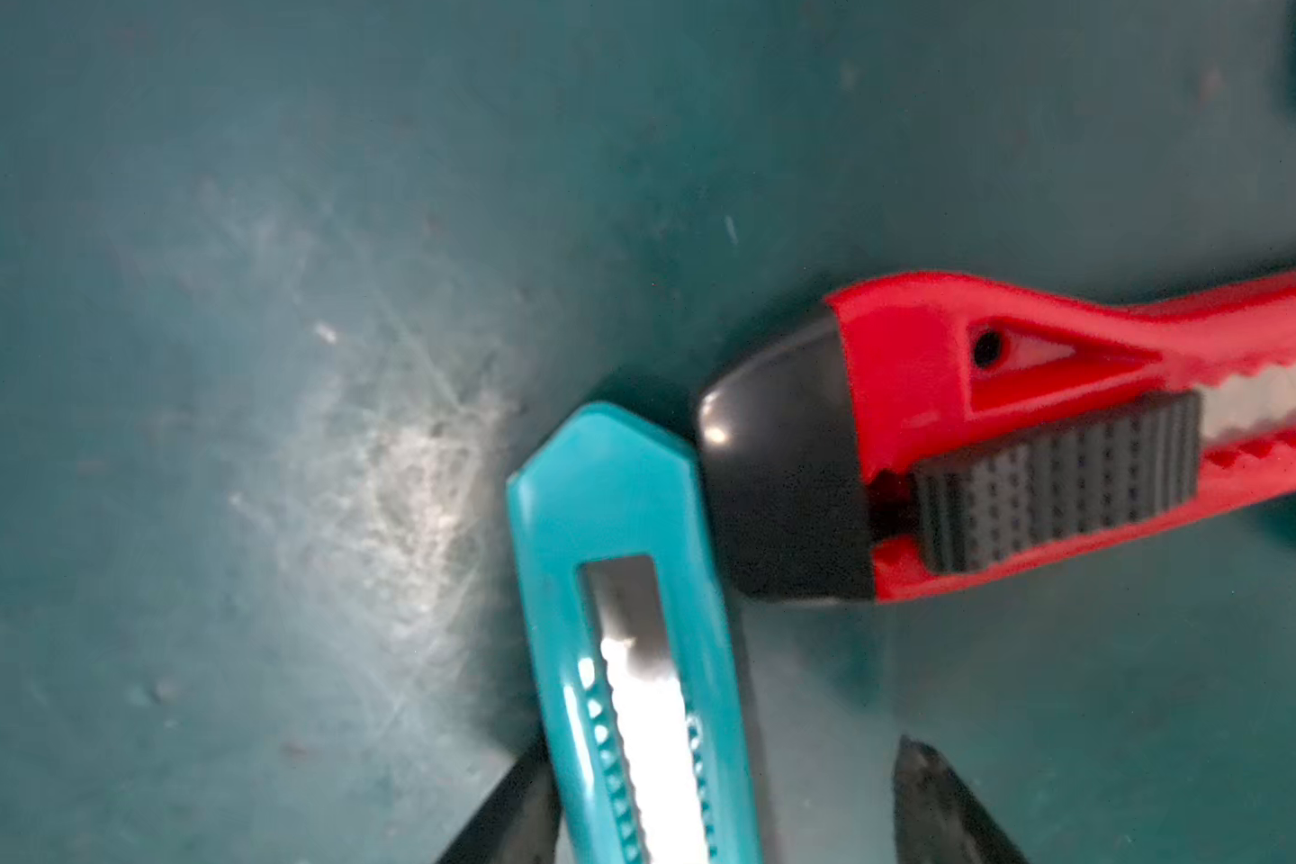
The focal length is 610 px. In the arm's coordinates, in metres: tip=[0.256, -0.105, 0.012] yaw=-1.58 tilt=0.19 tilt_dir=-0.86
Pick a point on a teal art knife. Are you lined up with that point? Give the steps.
Teal art knife: at (641, 661)
Where the gripper would land: (731, 781)
Gap right in the image ≈ -0.012 m
Gap up in the image ≈ 0.027 m
Image right, in the arm's axes = (cos(yaw), sin(yaw)) = (cos(-1.58), sin(-1.58)) = (-0.009, -1.000)
Image up, in the arm's axes = (-sin(yaw), cos(yaw)) = (1.000, -0.009)
Move = gap right × image right + gap up × image up = -0.012 × (-0.009, -1.000) + 0.027 × (1.000, -0.009) = (0.027, 0.012) m
New position = tip + move = (0.256, -0.105) + (0.027, 0.012) = (0.283, -0.093) m
Distance to move = √(0.027² + 0.012²) = 0.030 m
Lined up (within 0.02 m)? 0.030 ≥ 0.02, so no
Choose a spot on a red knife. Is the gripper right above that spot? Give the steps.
Red knife: at (1091, 436)
Where the gripper would land: (731, 781)
Gap right in the image ≈ 0.037 m
Gap up in the image ≈ 0.058 m
Image right, in the arm's axes = (cos(yaw), sin(yaw)) = (cos(-1.58), sin(-1.58)) = (-0.009, -1.000)
Image up, in the arm's axes = (-sin(yaw), cos(yaw)) = (1.000, -0.009)
Move = gap right × image right + gap up × image up = 0.037 × (-0.009, -1.000) + 0.058 × (1.000, -0.009) = (0.058, -0.038) m
New position = tip + move = (0.256, -0.105) + (0.058, -0.038) = (0.314, -0.143) m
Distance to move = √(0.058² + (-0.038)²) = 0.069 m
Lined up (within 0.02 m)? 0.069 ≥ 0.02, so no
